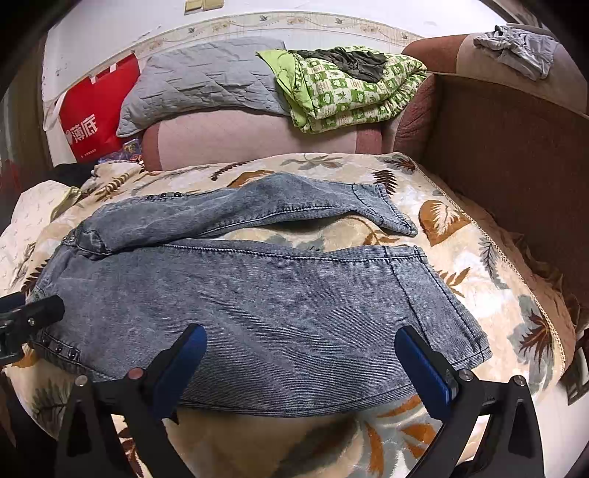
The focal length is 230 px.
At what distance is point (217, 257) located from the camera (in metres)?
0.262

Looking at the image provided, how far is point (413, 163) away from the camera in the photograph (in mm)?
576

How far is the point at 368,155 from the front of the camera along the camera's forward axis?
60.3cm

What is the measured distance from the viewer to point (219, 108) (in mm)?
547

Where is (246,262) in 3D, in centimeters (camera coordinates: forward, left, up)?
(25.6, 6.0, -0.5)

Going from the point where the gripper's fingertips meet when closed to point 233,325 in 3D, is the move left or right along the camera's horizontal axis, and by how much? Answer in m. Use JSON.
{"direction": "left", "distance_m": 0.060}

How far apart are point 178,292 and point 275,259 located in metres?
0.117

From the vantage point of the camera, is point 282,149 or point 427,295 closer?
point 427,295

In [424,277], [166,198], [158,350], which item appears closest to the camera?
[158,350]

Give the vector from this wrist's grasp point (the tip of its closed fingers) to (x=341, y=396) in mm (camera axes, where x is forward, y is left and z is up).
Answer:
(17, -31, -69)

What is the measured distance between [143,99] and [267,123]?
43.6 cm

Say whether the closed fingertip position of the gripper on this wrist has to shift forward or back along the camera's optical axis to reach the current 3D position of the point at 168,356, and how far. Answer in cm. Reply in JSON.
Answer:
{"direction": "back", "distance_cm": 5.5}

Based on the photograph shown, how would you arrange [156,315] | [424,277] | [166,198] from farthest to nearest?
[166,198] > [424,277] > [156,315]

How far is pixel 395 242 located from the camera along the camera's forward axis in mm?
296

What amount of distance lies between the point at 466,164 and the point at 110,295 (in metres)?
0.795

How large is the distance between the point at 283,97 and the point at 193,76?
294 millimetres

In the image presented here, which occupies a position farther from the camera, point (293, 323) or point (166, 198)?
point (166, 198)

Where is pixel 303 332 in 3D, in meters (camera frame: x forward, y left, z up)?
(0.191, -0.004, -0.066)

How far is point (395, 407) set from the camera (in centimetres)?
13.8

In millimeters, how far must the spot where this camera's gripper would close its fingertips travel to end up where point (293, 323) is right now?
74

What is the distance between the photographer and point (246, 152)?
608 mm

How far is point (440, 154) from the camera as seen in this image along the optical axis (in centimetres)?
55.6

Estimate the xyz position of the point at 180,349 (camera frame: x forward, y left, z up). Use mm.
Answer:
(80, 50, -38)

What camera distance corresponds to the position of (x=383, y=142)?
643mm

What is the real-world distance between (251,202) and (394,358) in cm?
24.8

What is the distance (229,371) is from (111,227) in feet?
0.922

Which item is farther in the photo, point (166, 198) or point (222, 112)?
point (222, 112)
